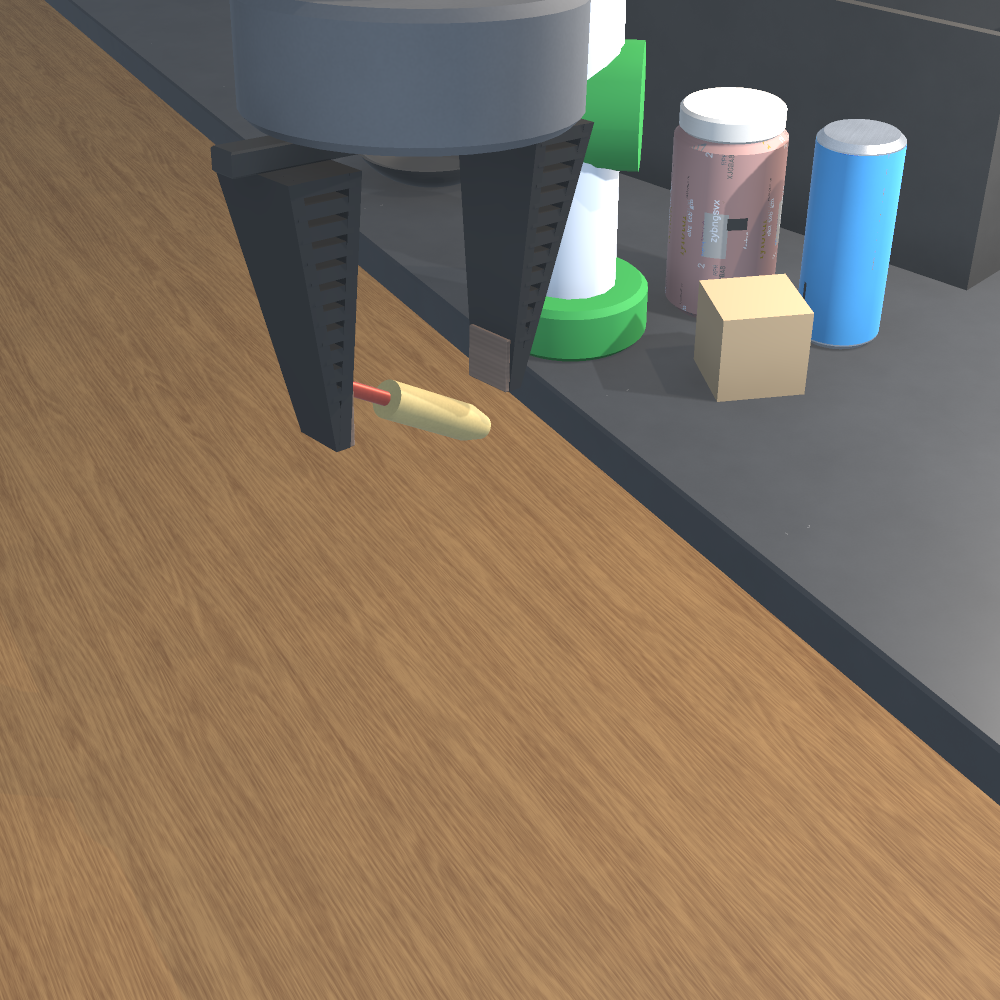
**Question:** Which is nearer to the camera, would you say: the point at <937, 242> or the cube seen at <752, 337>?
**Answer:** The cube seen at <752, 337>.

**Question:** Along the viewing direction, how far away is the jar seen at <725, 189>?
**Answer:** 88.5 centimeters.

**Question:** What depth does the camera see the point at <378, 162> at?
**Answer:** 115.8 centimeters.

**Question:** From the viewpoint of this shot, is the plug seen at <424, 410> under 26 centimeters away? True or false?
**Answer:** False.

